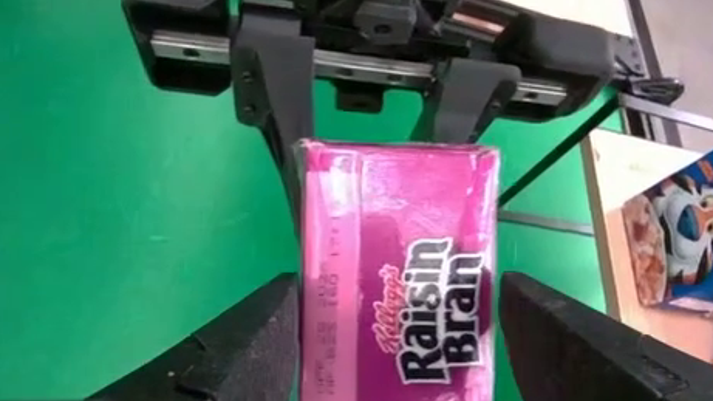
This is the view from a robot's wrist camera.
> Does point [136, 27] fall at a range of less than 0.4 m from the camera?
Yes.
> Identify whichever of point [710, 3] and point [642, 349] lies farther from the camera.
Point [710, 3].
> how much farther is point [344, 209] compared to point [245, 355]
Around 0.037 m.
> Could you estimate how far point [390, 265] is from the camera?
Around 0.106 m.
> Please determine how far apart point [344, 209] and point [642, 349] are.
Around 0.060 m.
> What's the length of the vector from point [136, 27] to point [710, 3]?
Around 3.043 m.
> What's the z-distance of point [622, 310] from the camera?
Around 0.295 m.
